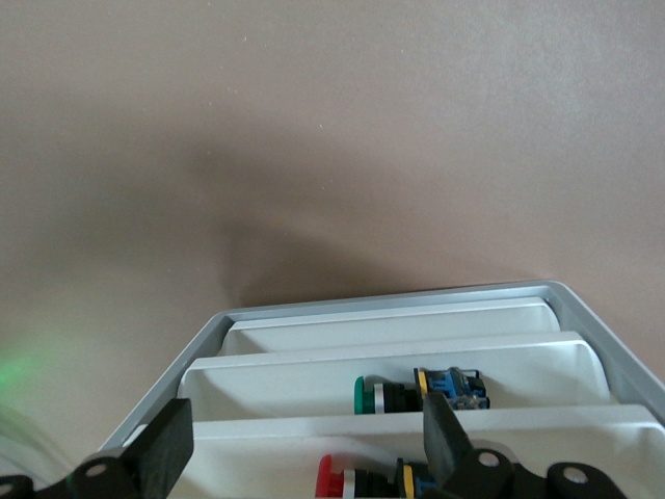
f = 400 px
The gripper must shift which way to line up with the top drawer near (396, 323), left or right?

My answer: right.

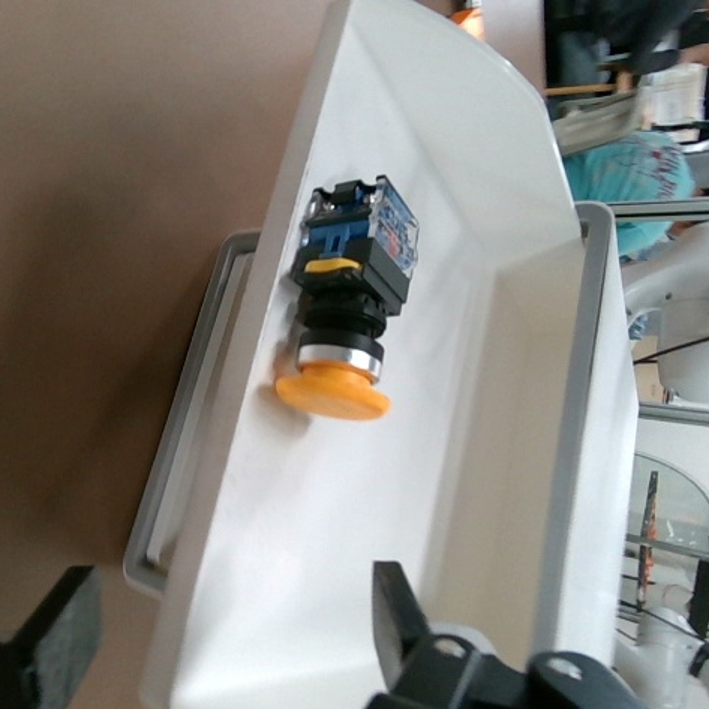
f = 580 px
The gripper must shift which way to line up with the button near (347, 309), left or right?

My answer: right.

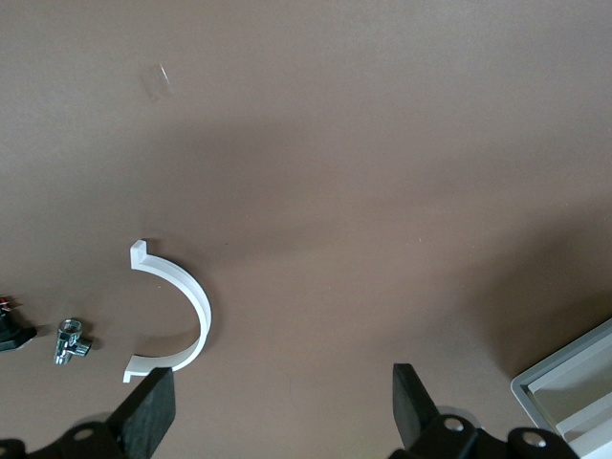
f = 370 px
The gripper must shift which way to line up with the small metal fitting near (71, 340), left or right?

My answer: left.

